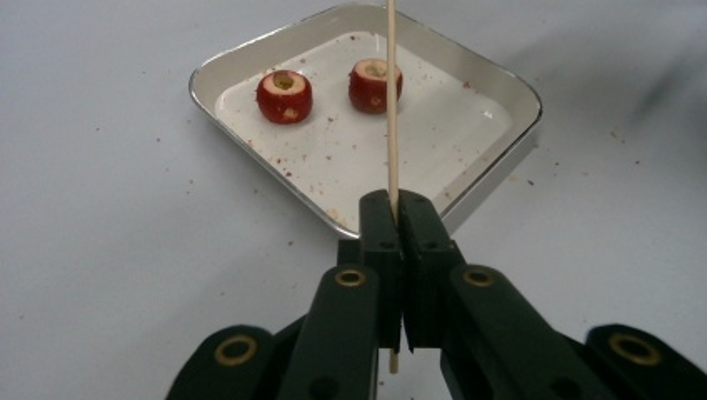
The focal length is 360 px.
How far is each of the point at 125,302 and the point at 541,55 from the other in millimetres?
296

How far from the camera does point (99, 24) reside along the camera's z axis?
9.40 inches

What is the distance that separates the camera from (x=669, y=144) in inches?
8.49

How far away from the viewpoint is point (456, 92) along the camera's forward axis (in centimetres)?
22.3

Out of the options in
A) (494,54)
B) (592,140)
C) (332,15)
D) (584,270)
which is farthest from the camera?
(494,54)

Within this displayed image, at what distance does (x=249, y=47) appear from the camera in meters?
0.21

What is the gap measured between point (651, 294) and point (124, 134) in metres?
0.26

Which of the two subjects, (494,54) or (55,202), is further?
(494,54)

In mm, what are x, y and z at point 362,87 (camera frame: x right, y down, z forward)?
(6, -59, 190)

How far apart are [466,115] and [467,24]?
4.62 inches

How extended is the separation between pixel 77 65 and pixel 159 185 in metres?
0.11

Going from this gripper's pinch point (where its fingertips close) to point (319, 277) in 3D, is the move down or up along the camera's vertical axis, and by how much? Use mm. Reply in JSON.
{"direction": "down", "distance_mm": 25}

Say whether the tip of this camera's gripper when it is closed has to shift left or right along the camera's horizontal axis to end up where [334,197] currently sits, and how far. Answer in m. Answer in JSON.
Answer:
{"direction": "left", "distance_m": 0.019}

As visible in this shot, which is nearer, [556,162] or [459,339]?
[459,339]

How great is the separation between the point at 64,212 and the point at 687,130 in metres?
0.35

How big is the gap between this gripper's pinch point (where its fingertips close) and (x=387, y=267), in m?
0.04

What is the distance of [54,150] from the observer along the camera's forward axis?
17.4cm

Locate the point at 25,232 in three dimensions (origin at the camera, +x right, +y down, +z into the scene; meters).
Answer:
(-0.134, 0.014, 0.147)

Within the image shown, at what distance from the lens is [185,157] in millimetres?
178

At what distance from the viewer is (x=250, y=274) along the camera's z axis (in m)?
0.14

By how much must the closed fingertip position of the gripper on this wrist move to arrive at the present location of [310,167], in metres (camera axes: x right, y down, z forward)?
(-0.031, -0.022, 0.064)

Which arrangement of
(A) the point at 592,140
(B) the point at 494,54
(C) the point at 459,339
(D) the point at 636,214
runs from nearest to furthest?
1. (C) the point at 459,339
2. (D) the point at 636,214
3. (A) the point at 592,140
4. (B) the point at 494,54

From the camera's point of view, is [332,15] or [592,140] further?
[332,15]

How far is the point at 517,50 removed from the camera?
0.870 ft

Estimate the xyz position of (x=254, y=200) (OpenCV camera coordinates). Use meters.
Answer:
(-0.045, 0.001, 0.166)

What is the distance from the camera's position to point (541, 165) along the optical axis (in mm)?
196

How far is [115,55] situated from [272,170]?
5.95 inches
